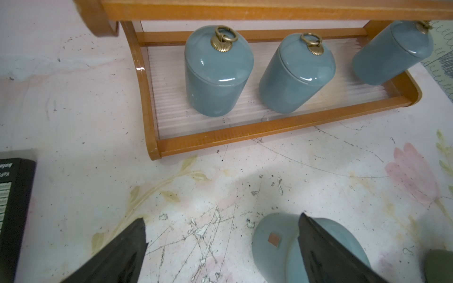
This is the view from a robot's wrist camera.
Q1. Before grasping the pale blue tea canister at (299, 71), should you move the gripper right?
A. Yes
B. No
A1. A. Yes

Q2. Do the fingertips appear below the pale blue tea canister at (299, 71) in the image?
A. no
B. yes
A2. B. yes

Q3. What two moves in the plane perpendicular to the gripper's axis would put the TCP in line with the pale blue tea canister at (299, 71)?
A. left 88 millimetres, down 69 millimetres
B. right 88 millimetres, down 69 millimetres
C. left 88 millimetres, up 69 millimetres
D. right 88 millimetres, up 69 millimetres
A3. D. right 88 millimetres, up 69 millimetres

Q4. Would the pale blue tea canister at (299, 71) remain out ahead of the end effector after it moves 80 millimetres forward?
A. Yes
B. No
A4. A. Yes

